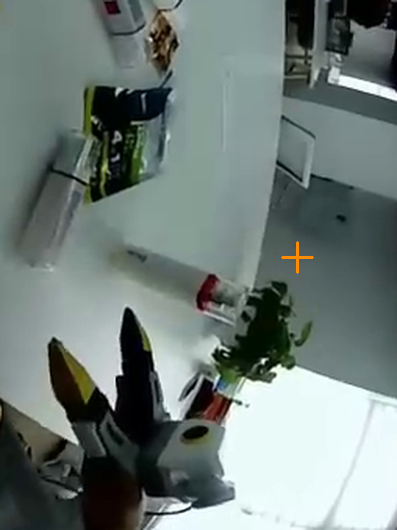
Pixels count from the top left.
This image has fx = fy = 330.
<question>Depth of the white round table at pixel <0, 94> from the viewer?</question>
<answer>Around 17.8 cm.</answer>
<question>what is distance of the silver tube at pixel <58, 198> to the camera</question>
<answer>24.9 cm, roughly.</answer>
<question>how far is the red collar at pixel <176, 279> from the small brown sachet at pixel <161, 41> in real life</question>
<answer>The distance is about 28.1 cm.</answer>
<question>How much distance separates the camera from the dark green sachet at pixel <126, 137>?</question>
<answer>Somewhere near 33.0 cm.</answer>
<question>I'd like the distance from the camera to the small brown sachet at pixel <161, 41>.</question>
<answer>Somewhere near 32.2 cm.</answer>
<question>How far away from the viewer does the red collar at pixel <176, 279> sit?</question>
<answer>About 37.4 cm from the camera.</answer>
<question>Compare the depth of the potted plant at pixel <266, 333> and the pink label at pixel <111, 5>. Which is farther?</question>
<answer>The farther one is the potted plant.</answer>
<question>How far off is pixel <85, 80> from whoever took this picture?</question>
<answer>Roughly 24.8 cm.</answer>
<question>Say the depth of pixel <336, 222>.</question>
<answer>344.4 cm.</answer>
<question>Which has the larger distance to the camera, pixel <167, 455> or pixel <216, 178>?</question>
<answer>I'd go with pixel <216, 178>.</answer>
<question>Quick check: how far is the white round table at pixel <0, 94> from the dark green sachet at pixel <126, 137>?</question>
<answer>About 16.4 cm, straight-line.</answer>
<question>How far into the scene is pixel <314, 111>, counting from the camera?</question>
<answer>Estimated at 256.8 cm.</answer>
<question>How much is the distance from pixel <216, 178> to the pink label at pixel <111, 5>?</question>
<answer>The distance is about 45.6 cm.</answer>
